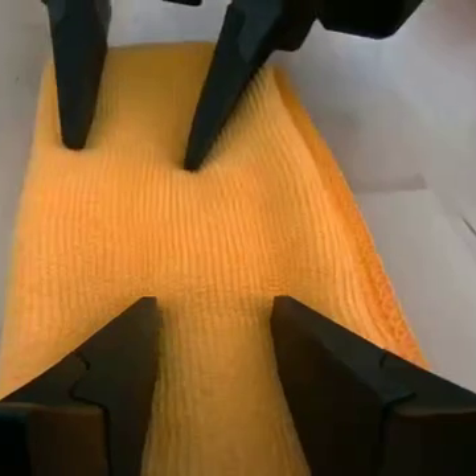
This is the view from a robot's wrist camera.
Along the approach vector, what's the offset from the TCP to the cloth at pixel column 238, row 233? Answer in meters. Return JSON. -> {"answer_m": 0.021}
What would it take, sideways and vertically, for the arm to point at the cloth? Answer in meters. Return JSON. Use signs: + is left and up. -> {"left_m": -0.006, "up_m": 0.014}
